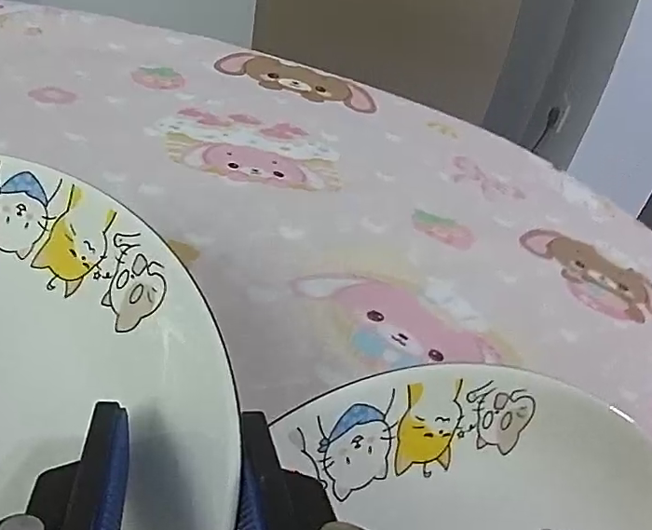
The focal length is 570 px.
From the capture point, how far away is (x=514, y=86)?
63.97 inches

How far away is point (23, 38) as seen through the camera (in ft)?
1.05

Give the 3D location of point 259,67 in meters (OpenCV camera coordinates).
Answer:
(-0.037, -0.123, 0.342)

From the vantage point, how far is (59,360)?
0.455 ft

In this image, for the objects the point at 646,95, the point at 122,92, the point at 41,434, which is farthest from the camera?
the point at 646,95

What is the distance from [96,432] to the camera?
98mm

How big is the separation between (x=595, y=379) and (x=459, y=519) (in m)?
0.10

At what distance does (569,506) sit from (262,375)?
0.12 m

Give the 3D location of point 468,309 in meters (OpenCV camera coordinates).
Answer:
(0.061, 0.018, 0.235)

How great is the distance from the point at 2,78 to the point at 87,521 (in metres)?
0.30

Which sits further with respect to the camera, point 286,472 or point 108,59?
point 108,59

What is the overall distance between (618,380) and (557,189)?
0.14 meters

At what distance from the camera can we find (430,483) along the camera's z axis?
0.16m

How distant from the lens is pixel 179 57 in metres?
0.34

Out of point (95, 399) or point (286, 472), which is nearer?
point (286, 472)

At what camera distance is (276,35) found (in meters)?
1.14

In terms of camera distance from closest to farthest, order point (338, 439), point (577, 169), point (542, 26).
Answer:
1. point (338, 439)
2. point (577, 169)
3. point (542, 26)

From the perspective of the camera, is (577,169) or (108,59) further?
(577,169)

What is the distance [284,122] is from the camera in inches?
11.90

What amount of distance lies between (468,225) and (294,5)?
955 mm

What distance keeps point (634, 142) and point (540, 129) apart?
0.40m

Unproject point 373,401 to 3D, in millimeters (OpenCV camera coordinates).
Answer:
(14, 37, 155)

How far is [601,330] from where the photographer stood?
249 mm
